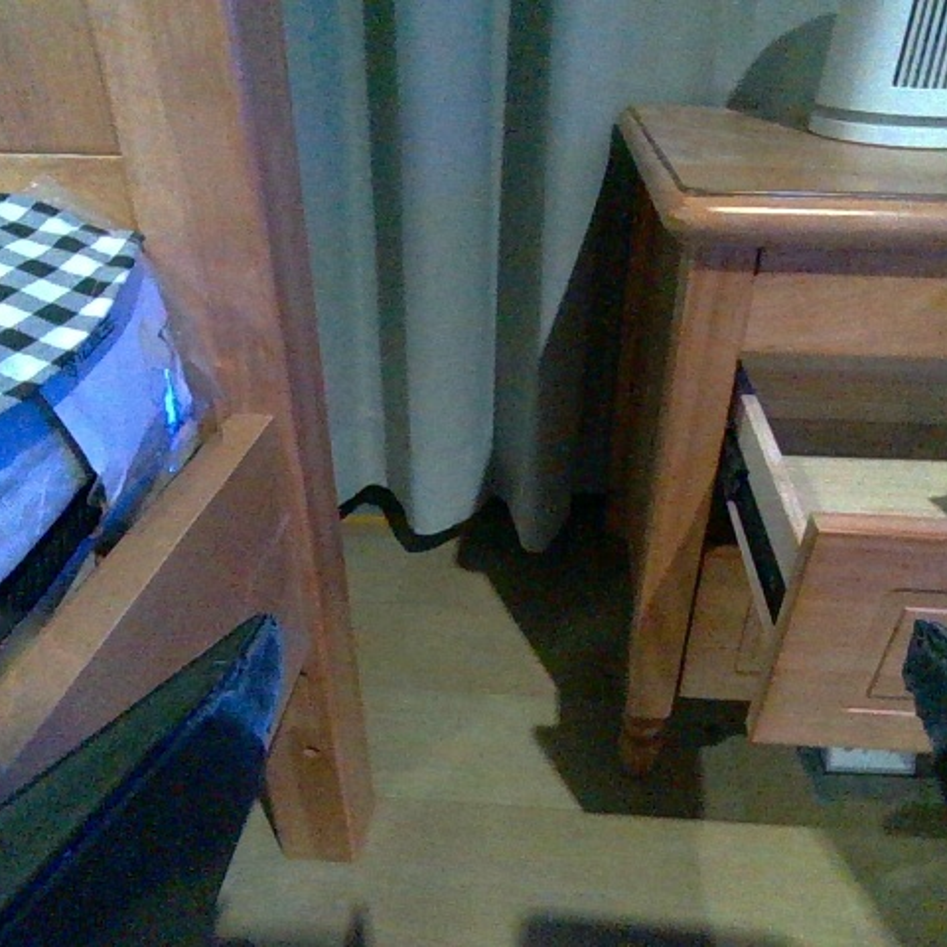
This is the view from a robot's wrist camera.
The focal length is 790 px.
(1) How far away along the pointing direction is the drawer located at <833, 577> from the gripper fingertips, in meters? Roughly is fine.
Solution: 0.18 m
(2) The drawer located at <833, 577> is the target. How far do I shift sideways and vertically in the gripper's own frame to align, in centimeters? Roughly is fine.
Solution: 12 cm to the right, then 12 cm down
